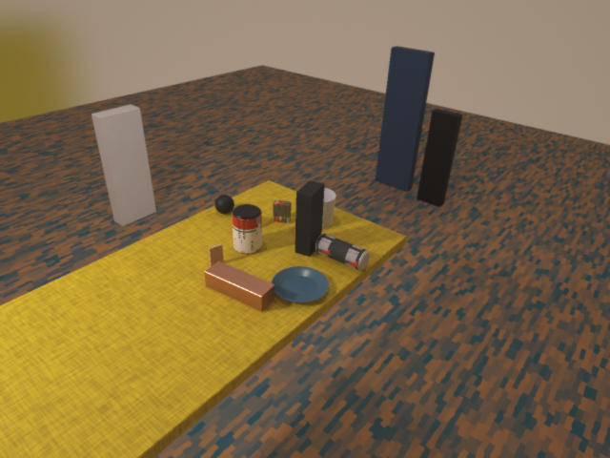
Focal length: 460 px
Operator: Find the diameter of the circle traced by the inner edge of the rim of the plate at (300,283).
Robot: ~0.13 metres
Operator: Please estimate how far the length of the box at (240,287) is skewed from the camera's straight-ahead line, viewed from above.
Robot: ~59 degrees
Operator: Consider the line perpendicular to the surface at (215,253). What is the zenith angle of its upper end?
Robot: ~90 degrees
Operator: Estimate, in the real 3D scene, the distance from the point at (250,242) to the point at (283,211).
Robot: ~0.18 metres
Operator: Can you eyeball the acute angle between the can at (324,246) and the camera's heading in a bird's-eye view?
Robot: ~55 degrees
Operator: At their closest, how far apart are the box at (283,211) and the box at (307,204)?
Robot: ~0.09 metres
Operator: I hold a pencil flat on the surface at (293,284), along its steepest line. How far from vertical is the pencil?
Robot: ~90 degrees
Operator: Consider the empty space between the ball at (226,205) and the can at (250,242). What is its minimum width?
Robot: ~0.13 metres
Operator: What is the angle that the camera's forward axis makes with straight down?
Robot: ~58 degrees
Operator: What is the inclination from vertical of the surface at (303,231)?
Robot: ~0 degrees
